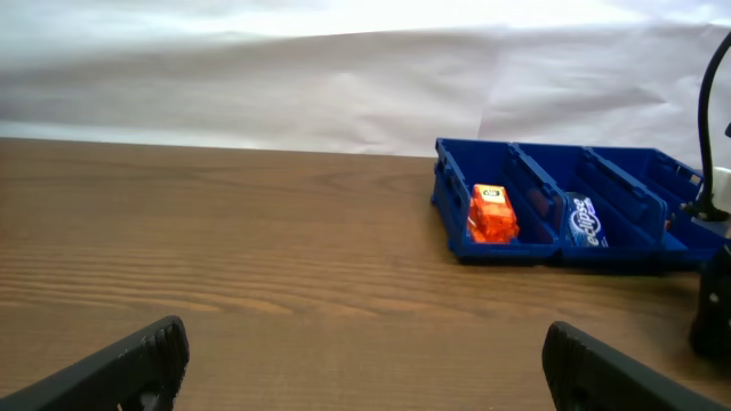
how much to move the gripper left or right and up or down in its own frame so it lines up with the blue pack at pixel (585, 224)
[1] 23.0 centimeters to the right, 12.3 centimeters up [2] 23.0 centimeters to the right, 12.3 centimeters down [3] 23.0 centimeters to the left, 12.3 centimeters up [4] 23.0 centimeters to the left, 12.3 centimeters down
2
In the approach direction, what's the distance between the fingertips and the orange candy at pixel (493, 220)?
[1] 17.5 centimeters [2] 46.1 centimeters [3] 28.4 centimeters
3
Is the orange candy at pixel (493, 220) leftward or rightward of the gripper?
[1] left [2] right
2
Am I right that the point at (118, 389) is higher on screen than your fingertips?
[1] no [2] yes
1
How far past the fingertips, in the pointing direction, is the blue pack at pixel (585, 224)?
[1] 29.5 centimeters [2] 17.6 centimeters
1
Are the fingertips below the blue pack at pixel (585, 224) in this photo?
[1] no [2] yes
2
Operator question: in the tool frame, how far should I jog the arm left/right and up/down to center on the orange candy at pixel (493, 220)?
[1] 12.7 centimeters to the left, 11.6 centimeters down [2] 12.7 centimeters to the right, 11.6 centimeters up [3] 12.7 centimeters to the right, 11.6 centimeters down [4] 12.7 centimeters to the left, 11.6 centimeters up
3
